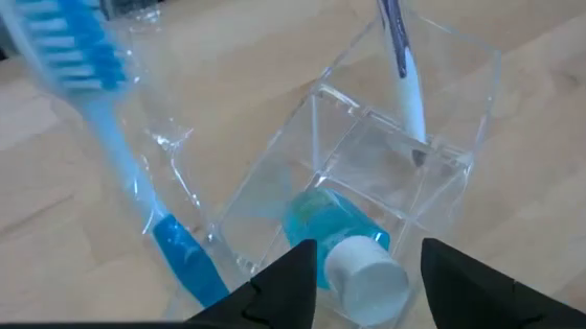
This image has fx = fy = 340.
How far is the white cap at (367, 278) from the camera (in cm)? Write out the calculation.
Real size ≈ 2.1 cm
Edge pixels: (337, 296), (396, 262)
Apparent size = √((396 - 337)² + (296 - 262)²) = 68 px
Distance = focal length · real size / apparent size = 340 · 2.1 / 68 = 10.5 cm
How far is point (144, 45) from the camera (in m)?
0.209
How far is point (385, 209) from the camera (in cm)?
18.3
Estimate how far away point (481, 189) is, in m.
0.186
